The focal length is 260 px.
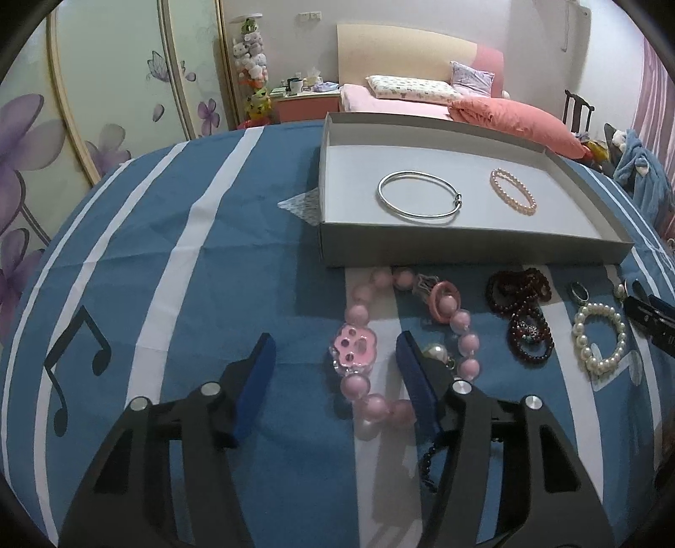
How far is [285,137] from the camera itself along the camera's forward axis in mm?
291

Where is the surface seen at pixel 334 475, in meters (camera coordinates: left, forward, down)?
(0.001, 0.087, 0.086)

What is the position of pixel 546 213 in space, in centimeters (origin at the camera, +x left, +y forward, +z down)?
(-21.5, 19.7, -6.4)

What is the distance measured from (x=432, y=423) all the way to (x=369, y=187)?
0.186 m

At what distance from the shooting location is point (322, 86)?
5.039ft

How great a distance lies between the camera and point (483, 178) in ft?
0.748

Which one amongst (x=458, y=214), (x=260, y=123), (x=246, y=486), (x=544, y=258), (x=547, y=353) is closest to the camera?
(x=246, y=486)

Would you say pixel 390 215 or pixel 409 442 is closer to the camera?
pixel 409 442

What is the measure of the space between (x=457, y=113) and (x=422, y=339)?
5.064ft

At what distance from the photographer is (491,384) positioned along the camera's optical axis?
0.353 feet

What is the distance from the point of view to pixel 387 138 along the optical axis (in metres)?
0.265

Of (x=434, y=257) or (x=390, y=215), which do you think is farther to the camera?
(x=390, y=215)

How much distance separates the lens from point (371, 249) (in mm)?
142

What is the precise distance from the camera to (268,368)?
0.102 m

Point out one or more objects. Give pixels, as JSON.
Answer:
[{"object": "silver bangle", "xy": [418, 196]}, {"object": "ring", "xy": [579, 291]}, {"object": "small pink pearl bracelet", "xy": [512, 192]}, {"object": "pink bead bracelet", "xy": [362, 350]}]

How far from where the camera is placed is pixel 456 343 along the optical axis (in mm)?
124

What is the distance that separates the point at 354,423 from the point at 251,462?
0.167 ft

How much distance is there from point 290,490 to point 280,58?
7.553ft
